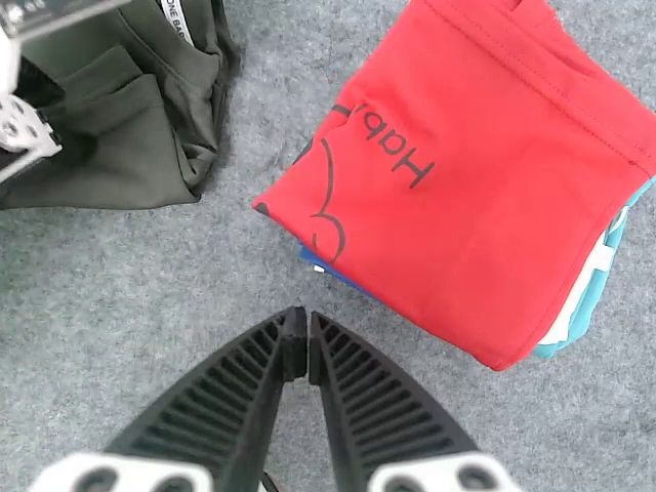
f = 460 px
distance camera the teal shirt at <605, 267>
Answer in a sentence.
Seen from the camera, the teal shirt at <605, 267> lies at a depth of 0.222 metres.
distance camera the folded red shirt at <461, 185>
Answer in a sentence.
Seen from the camera, the folded red shirt at <461, 185> lies at a depth of 0.229 metres.
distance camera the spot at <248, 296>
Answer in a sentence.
Seen from the camera, the spot at <248, 296> lies at a depth of 0.276 metres.
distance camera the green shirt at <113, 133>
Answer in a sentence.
Seen from the camera, the green shirt at <113, 133> lies at a depth of 0.260 metres.
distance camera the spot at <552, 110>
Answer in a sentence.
Seen from the camera, the spot at <552, 110> lies at a depth of 0.229 metres.
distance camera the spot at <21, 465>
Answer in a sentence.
Seen from the camera, the spot at <21, 465> lies at a depth of 0.256 metres.
